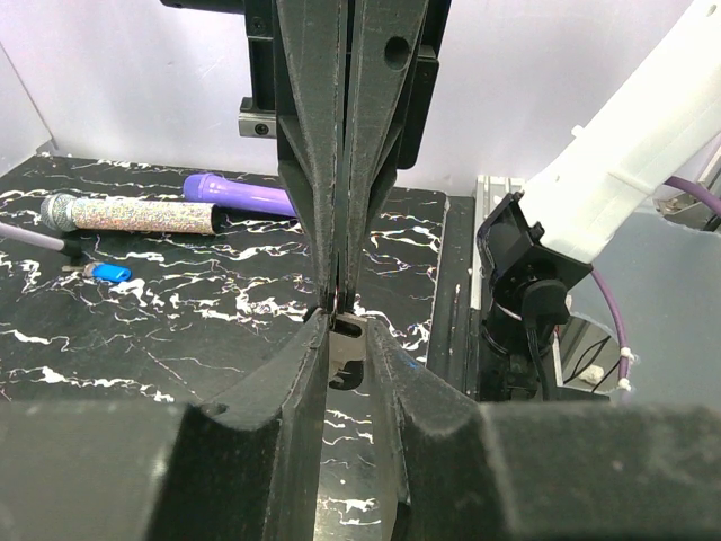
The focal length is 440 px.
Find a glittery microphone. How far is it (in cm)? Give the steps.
Location: (63, 213)
Opposite edges: (129, 230), (130, 198)
Span in the image = sqrt((130 - 129)**2 + (230 - 198)**2) = 32 px
Physical span ~ 4.3 cm
Distance from the camera = focal length * physical span / span in the image = 440 * 4.3 / 32 = 59.1 cm
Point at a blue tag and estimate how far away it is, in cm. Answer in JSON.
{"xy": [110, 273], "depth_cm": 52.7}
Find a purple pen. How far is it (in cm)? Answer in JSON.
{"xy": [204, 186], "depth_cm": 58.4}
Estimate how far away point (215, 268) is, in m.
0.533
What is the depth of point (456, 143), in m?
0.621
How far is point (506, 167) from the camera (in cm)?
63.5
